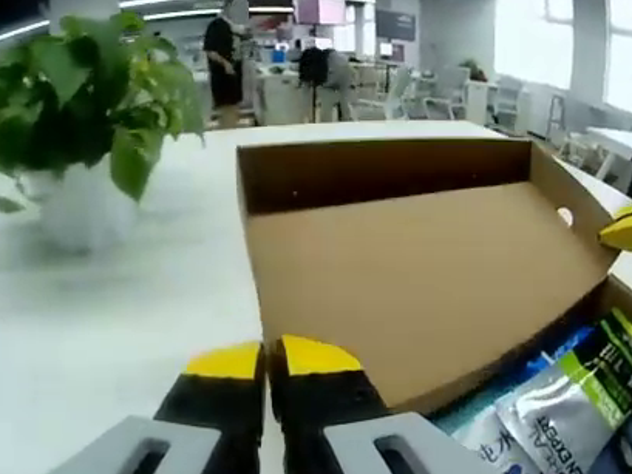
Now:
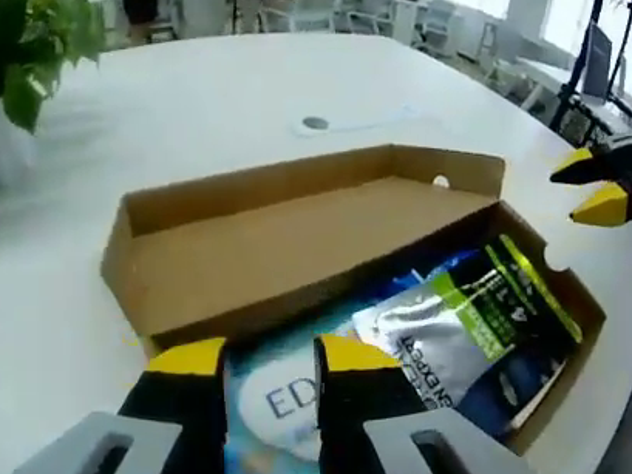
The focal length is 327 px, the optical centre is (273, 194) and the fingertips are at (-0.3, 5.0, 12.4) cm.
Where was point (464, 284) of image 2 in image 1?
[587, 361]
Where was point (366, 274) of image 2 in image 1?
[504, 364]
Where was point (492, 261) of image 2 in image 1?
[607, 335]
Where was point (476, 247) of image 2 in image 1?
[594, 323]
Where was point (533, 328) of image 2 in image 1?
out of view
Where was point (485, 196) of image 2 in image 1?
[596, 267]
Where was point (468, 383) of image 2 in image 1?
[596, 452]
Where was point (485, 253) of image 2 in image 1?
[602, 329]
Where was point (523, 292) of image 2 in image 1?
out of view
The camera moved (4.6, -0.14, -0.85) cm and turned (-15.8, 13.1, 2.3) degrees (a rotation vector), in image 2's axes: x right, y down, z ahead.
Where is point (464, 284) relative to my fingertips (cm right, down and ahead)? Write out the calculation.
Match in image 1: (587, 361)
Lens distortion: too large to triangulate
Estimated depth ≈ 19.4 cm
Right of the camera ≈ 13.4 cm
Down from the camera ≈ 6.3 cm
From the fingertips = (right, down, depth) − fingertips = (13.4, 6.3, 19.4) − (-0.3, 5.0, 12.4) = (13.7, 1.3, 7.0) cm
Between the fingers? no
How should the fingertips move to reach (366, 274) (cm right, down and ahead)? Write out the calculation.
Match in image 1: (504, 364)
Lens distortion: too large to triangulate
Estimated depth ≈ 19.3 cm
Right of the camera ≈ 5.8 cm
Down from the camera ≈ 4.9 cm
From the fingertips = (right, down, depth) − fingertips = (5.8, 4.9, 19.3) − (-0.3, 5.0, 12.4) = (6.1, -0.1, 6.9) cm
Between the fingers? no
